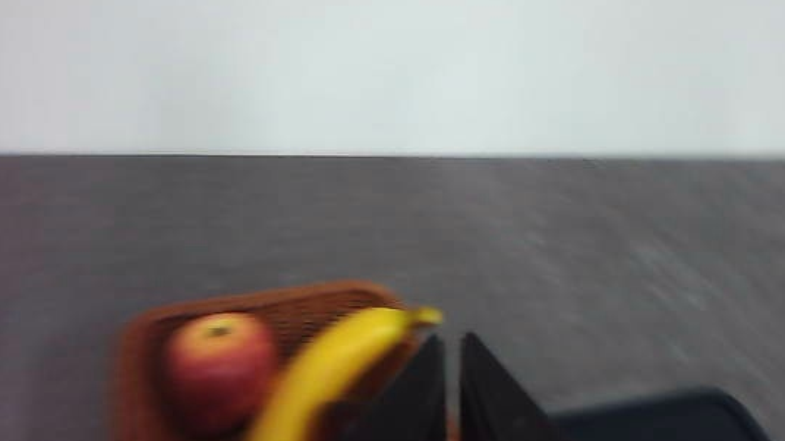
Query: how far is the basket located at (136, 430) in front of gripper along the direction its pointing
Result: 0.217 m
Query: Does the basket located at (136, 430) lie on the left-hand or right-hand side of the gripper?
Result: left
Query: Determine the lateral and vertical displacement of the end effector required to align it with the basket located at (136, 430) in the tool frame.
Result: 0.188 m to the left, 0.198 m down
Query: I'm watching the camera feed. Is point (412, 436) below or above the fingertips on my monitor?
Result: below
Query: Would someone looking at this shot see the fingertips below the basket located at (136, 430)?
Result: no
